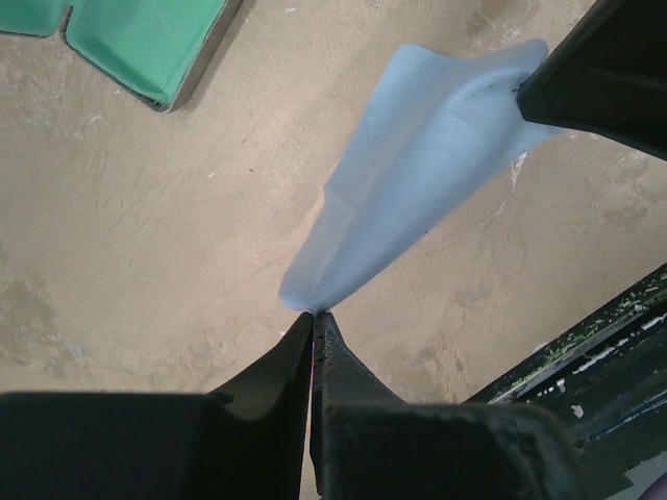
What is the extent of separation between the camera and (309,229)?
0.861 feet

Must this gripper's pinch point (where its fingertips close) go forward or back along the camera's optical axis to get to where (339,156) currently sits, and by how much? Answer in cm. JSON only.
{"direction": "forward", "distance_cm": 9.3}

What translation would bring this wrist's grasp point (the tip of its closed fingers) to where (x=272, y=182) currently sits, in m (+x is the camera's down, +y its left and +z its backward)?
(-0.069, 0.033, -0.103)

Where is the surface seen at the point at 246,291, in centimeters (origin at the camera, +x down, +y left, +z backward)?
(2.6, 6.5, -28.6)

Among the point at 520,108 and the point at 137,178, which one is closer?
the point at 520,108

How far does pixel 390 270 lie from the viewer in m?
0.272

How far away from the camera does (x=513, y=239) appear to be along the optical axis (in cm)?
25.6

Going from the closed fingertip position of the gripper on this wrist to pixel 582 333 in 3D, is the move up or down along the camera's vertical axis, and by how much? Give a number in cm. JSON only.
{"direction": "down", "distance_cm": 3.2}

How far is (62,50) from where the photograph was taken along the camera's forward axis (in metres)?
0.226

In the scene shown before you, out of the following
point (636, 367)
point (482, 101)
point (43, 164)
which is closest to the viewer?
point (482, 101)

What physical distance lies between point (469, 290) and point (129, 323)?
25.0cm

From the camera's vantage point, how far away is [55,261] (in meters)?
0.286

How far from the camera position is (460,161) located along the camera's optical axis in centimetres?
14.7

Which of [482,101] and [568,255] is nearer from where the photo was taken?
[482,101]

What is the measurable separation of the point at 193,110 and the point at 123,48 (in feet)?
0.156

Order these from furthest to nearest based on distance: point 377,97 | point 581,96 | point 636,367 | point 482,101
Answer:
point 636,367, point 377,97, point 482,101, point 581,96

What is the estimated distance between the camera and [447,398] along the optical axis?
0.315 m

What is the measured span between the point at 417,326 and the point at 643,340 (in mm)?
156

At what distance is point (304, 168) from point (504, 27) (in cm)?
13.1

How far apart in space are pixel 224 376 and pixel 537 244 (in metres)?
0.249

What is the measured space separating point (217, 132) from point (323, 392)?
201 mm

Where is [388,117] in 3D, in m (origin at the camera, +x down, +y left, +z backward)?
(-0.070, -0.026, -0.209)

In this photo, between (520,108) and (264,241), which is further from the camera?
(264,241)

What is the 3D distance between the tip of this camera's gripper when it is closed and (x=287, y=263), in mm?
130

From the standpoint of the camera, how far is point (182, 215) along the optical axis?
0.264 m

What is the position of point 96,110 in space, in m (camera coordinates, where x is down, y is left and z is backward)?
(-0.085, 0.145, -0.239)

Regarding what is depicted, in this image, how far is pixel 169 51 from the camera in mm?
221
